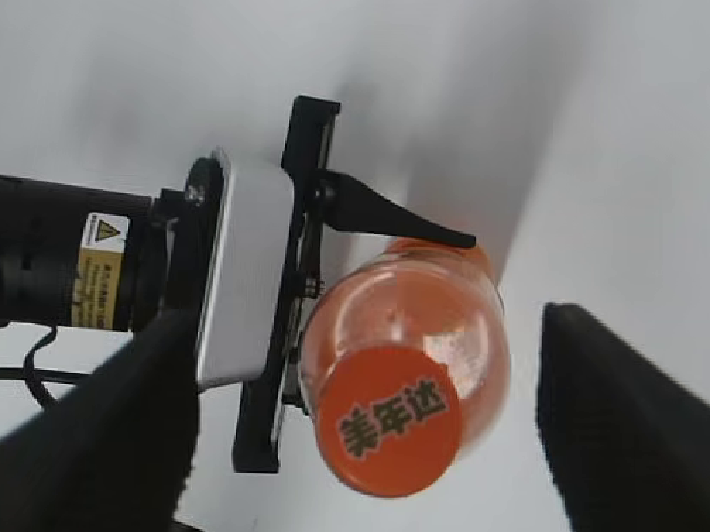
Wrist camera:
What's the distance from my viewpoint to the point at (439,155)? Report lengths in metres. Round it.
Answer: approx. 0.36 m
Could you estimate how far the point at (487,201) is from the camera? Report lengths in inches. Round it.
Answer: approx. 14 in
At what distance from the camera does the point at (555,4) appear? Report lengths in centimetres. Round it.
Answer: approx. 34 cm
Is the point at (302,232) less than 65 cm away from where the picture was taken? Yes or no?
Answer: yes
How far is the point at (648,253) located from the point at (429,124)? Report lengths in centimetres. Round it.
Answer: approx. 13 cm
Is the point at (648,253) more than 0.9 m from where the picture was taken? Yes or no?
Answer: no
